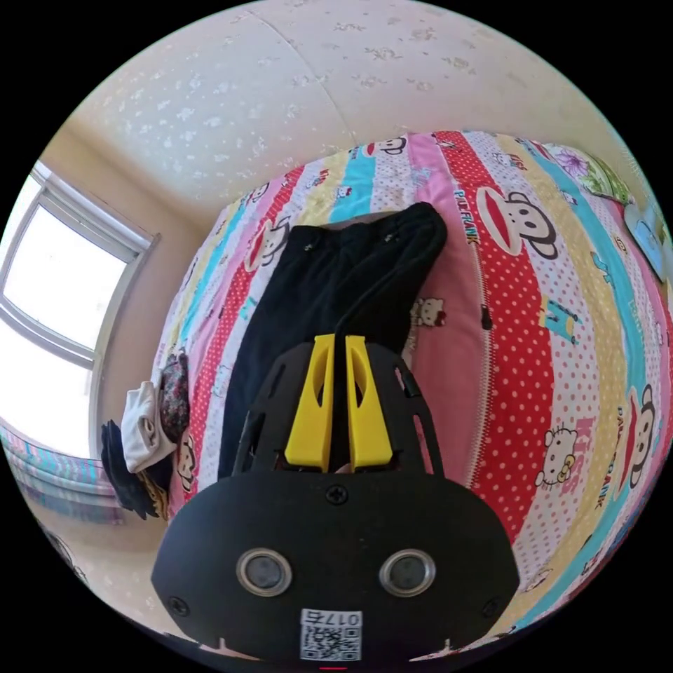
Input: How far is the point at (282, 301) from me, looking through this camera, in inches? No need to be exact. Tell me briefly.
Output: Estimated at 14 in.
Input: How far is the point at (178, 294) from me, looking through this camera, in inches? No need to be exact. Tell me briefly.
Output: Estimated at 31 in.
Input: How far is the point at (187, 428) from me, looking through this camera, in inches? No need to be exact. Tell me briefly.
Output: Estimated at 17 in.
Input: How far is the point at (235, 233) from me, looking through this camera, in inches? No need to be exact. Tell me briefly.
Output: Estimated at 27 in.
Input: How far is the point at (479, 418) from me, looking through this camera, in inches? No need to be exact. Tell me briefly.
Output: Estimated at 8 in.
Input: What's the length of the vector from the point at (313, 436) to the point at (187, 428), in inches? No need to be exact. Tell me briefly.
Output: Around 23 in.
